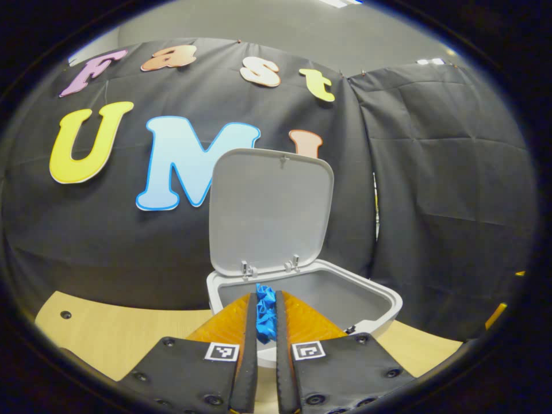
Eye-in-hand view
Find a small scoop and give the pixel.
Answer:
The camera can't see the small scoop from here.
